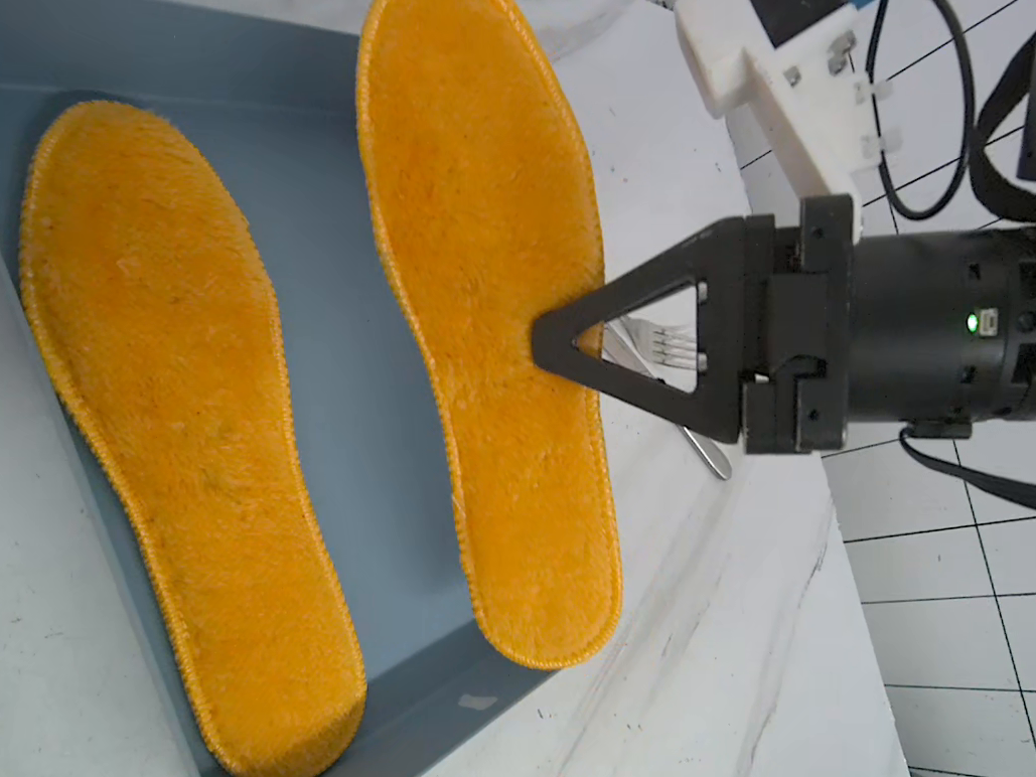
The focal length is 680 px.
Does the fuzzy orange insole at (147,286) span more than 10 cm in width? (yes/no) No.
Using the wrist camera's axes, express the position of the fuzzy orange insole at (147,286) relative to the blue-grey storage box at (32,47) as left/right, up/down and forward/back distances. I need it in centimetres. 3.4 cm right, 7.1 cm down and 0.7 cm forward.
